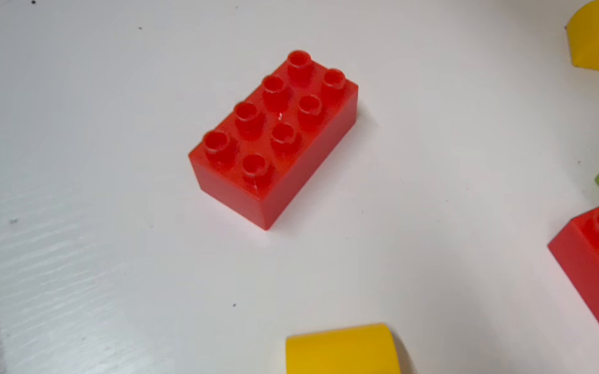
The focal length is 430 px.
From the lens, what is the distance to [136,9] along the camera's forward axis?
9.13 inches

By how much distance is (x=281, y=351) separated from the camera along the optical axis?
5.37 inches

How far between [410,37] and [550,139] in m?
0.085

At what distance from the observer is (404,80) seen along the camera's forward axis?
205mm

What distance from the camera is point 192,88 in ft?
0.664

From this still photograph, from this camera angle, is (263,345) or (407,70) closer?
(263,345)

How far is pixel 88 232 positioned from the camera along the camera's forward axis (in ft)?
0.537

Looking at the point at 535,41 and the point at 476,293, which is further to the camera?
the point at 535,41

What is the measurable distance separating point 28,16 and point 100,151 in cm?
8.6

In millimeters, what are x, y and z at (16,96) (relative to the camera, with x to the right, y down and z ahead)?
(-112, -32, 200)

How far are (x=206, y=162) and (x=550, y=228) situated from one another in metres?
0.134

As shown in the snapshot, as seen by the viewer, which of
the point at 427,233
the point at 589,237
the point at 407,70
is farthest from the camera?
the point at 407,70

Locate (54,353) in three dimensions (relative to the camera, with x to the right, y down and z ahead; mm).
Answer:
(-74, 48, 140)

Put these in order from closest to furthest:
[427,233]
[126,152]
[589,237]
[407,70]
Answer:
[589,237] → [427,233] → [126,152] → [407,70]

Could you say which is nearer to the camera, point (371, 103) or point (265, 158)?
point (265, 158)

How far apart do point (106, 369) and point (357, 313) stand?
0.261 feet

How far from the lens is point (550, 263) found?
0.150m

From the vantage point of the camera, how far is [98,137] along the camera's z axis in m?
0.188

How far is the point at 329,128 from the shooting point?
17.1 cm

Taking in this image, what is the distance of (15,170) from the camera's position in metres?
0.179

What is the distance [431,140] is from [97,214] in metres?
0.134

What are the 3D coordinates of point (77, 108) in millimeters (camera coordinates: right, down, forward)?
(-88, -28, 197)

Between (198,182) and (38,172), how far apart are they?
2.27 inches
